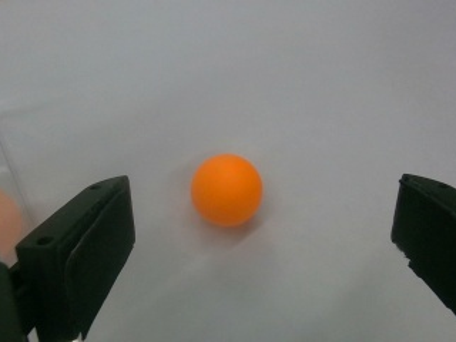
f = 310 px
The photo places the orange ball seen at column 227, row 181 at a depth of 159 mm.
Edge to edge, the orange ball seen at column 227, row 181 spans 37 mm.
